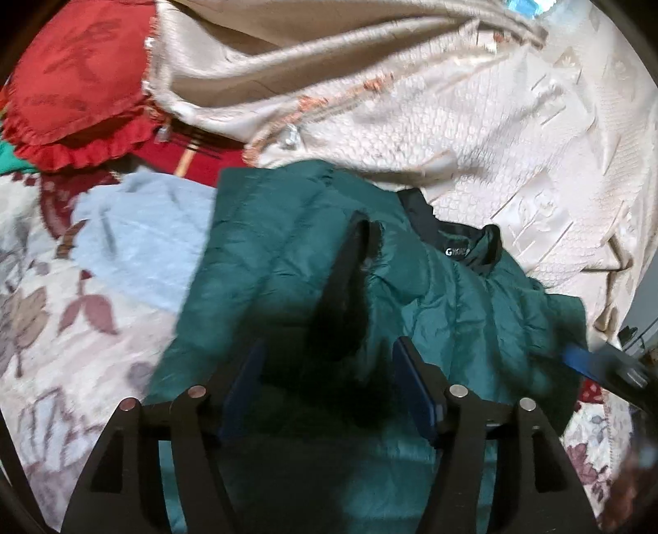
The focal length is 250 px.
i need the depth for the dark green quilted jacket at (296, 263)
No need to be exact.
18 cm.
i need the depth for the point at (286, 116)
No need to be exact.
24 cm.
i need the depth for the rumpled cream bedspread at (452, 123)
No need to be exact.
23 cm.
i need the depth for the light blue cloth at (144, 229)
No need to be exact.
19 cm.
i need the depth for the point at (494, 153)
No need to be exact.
26 cm.
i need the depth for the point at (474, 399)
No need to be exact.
7 cm.
